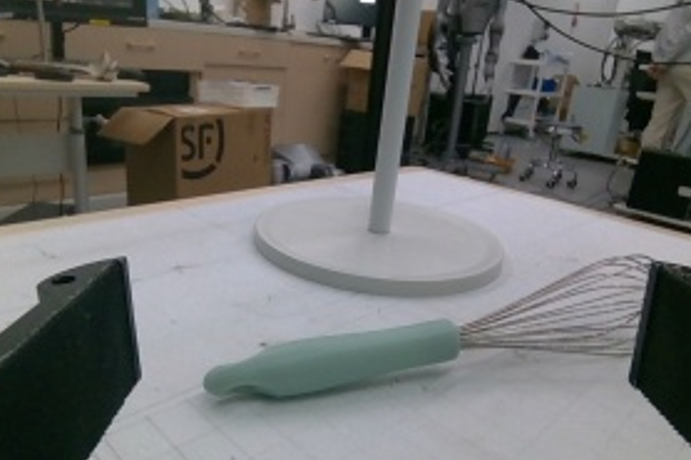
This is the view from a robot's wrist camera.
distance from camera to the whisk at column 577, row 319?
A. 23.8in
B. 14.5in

B

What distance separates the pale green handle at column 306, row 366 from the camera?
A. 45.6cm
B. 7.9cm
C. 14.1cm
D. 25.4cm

D

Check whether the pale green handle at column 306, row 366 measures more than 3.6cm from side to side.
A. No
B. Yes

A

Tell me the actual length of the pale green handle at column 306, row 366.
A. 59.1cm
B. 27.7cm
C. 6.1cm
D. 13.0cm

D

